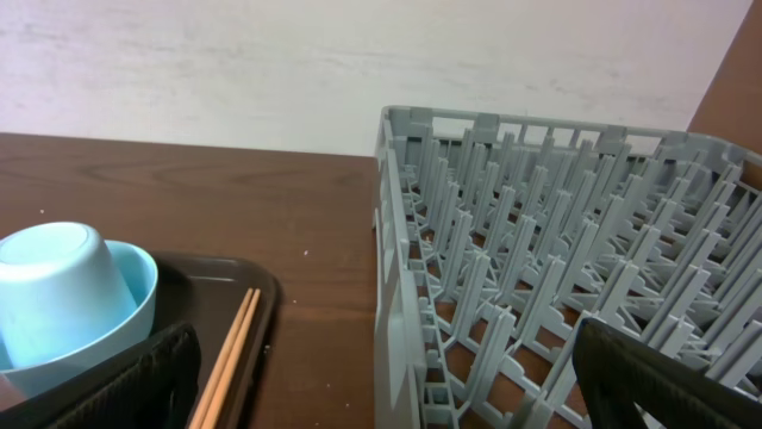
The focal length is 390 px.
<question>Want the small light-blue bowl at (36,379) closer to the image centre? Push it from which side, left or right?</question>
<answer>left</answer>
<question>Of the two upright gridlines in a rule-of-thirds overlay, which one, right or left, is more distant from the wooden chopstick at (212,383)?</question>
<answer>right</answer>
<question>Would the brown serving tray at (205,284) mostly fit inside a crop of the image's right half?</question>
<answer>no</answer>
